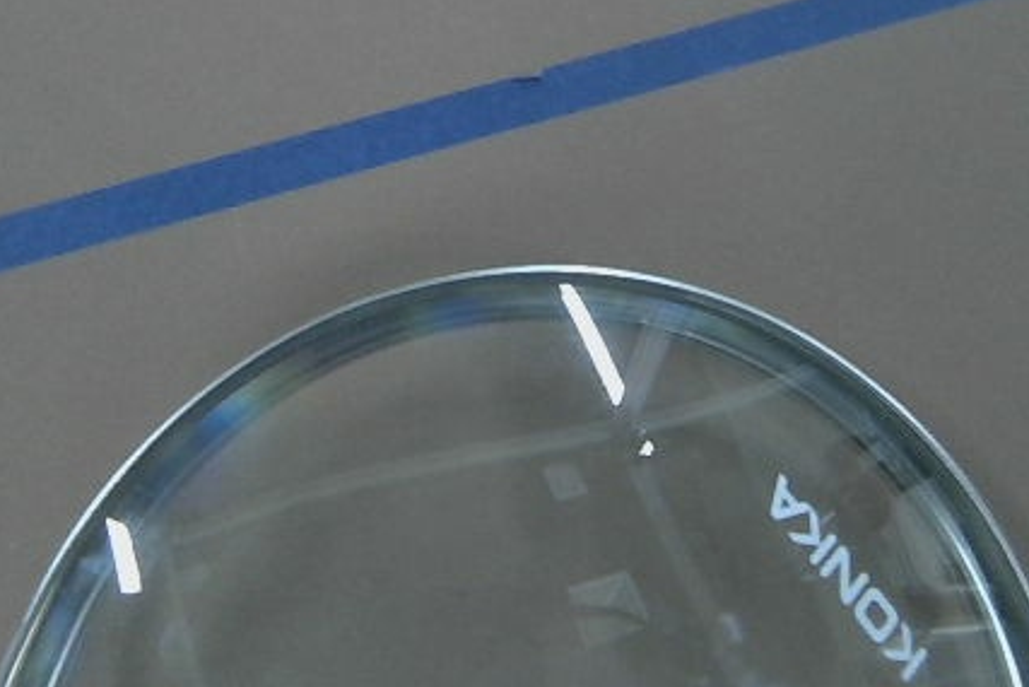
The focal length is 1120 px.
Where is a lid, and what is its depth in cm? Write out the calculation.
Location: (512, 514)
Edge pixels: (85, 517), (989, 517)
Apparent span = 989 − 85 = 904 px
True span ≈ 16.1 cm
Depth = focal length × true span / apparent span = 1120 × 16.1 / 904 = 19.9 cm
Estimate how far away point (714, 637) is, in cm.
19.9
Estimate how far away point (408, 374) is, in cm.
20.5
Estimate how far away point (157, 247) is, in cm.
20.8
